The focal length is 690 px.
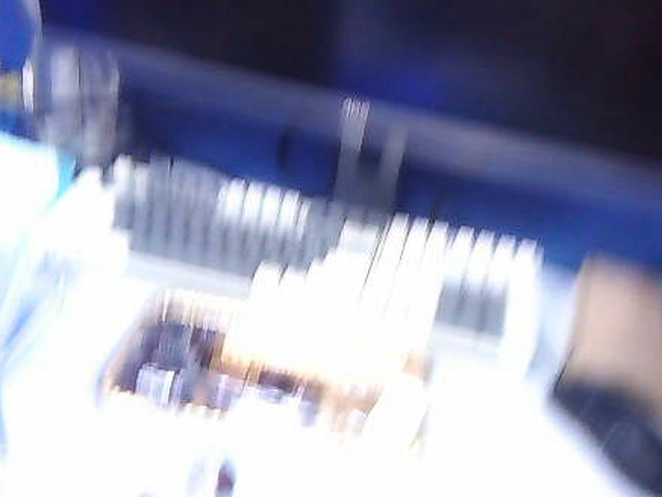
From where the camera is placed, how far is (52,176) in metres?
0.697

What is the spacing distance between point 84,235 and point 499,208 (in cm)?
41.4

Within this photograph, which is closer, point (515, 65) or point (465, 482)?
point (465, 482)

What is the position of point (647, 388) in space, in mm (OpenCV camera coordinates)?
(248, 110, 548)

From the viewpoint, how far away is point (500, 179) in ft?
2.324

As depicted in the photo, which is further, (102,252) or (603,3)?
(102,252)

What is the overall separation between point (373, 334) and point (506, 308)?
120 mm

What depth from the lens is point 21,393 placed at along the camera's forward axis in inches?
19.66

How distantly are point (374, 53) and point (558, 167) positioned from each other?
0.172 metres

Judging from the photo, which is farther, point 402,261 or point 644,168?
point 402,261

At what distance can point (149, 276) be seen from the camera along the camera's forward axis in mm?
617

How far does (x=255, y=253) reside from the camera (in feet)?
2.057

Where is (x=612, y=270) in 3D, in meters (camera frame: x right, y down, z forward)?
(0.280, 0.022, 0.697)

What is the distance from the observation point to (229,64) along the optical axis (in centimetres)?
60.3

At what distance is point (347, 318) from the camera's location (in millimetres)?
580

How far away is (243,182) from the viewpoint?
2.578 feet

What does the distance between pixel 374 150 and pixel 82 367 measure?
349 millimetres

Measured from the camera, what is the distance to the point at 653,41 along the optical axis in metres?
0.496

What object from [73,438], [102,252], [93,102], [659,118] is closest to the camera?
[73,438]

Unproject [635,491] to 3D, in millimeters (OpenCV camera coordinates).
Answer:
(215, 172, 491)

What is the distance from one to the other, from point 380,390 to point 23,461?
25.4 centimetres

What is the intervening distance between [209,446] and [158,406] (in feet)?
0.155

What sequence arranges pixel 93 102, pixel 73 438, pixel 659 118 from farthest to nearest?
pixel 93 102 > pixel 659 118 > pixel 73 438
